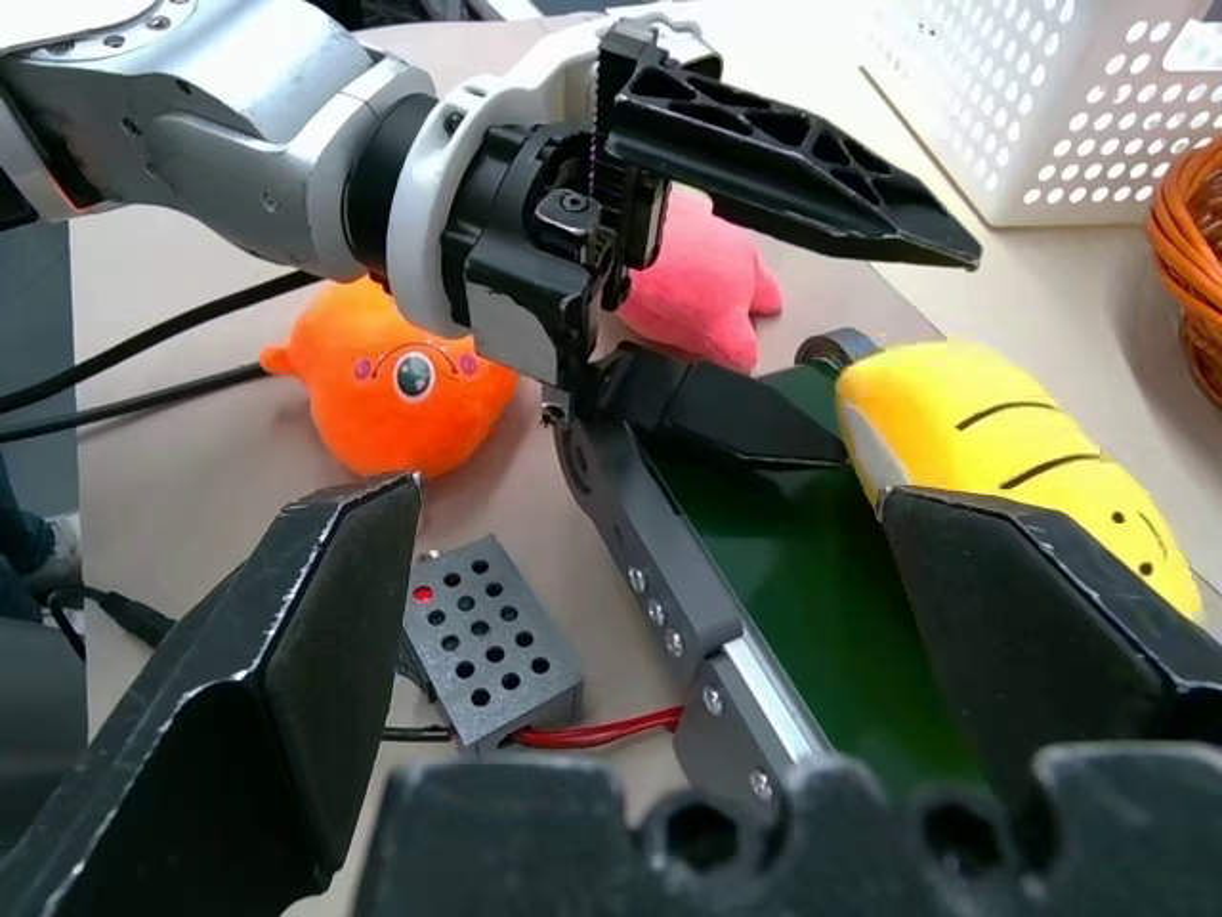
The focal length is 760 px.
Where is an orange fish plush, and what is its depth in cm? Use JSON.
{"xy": [392, 394], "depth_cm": 26.9}
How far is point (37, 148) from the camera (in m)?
0.196
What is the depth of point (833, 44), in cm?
58.2
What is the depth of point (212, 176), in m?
0.189
